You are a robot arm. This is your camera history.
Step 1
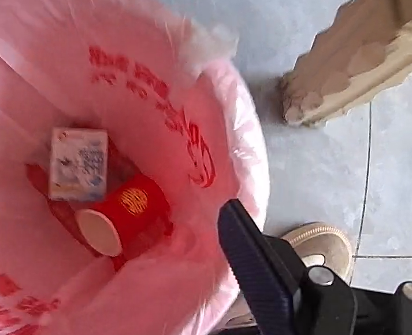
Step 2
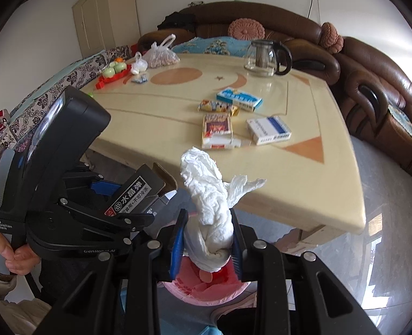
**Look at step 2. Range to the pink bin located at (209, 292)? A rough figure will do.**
Roughly 15 inches.

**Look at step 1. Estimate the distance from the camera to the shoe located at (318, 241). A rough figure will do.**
Roughly 16 inches.

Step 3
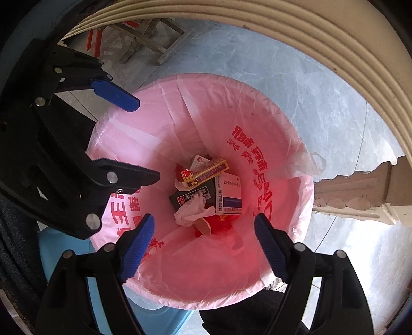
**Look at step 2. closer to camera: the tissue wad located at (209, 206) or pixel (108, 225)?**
The tissue wad located at (209, 206).

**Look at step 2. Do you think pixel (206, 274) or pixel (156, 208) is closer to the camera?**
Pixel (156, 208).

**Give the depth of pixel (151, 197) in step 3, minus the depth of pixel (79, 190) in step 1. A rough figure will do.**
-4 inches.

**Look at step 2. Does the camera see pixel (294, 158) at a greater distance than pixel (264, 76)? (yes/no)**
No.

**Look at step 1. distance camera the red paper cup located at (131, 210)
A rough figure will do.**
Roughly 14 inches.

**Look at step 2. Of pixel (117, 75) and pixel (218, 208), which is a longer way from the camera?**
Pixel (117, 75).

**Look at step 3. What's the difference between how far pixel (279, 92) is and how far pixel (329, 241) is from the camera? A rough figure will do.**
Roughly 3 inches.

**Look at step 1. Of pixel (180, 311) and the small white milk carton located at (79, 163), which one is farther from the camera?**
The small white milk carton located at (79, 163).

